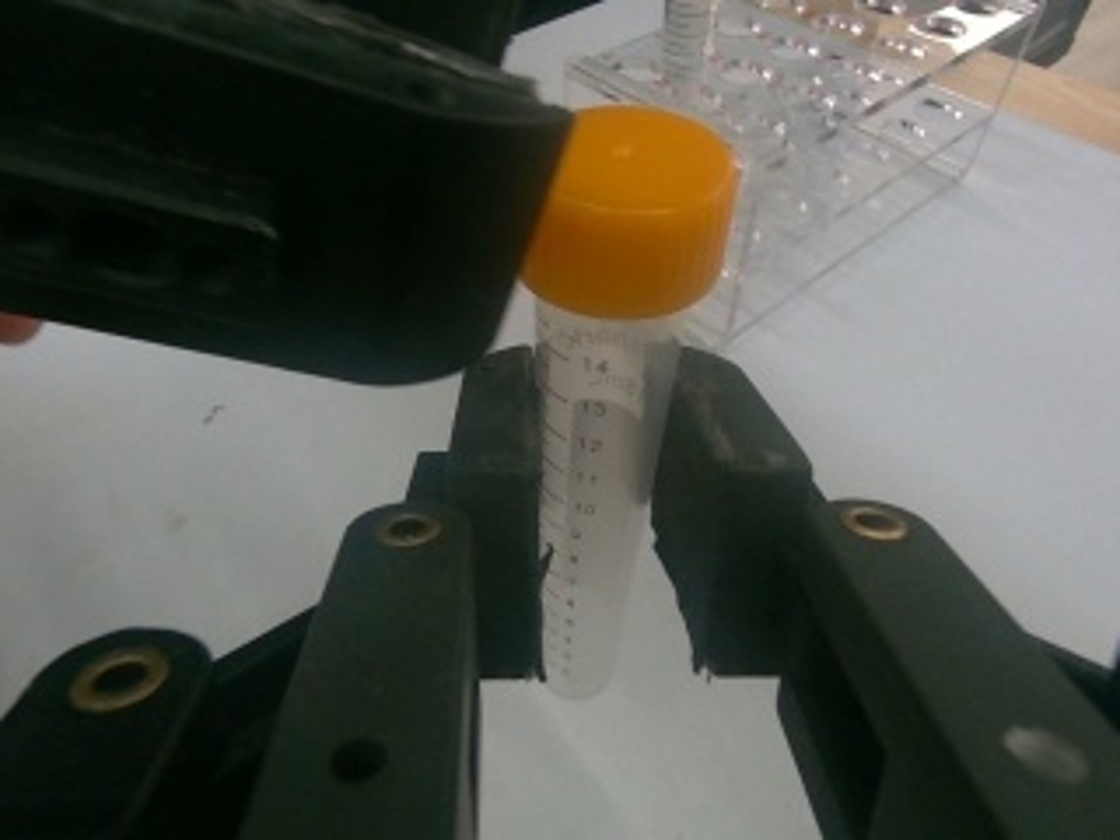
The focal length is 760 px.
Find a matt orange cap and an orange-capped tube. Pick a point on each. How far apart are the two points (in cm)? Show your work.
Matt orange cap: pixel (638, 211), depth ≈ 5.4 cm
Orange-capped tube: pixel (621, 267), depth ≈ 5.8 cm
Difference across the image ≈ 0.3 cm
Depth difference = 5.8 - 5.4 = 0.4 cm
Total distance = √(difference across the image² + depth difference²) = √(0.3² + 0.4²) = 0.5 cm
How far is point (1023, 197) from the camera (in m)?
0.308
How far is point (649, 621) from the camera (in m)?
0.196
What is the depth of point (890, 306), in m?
0.269
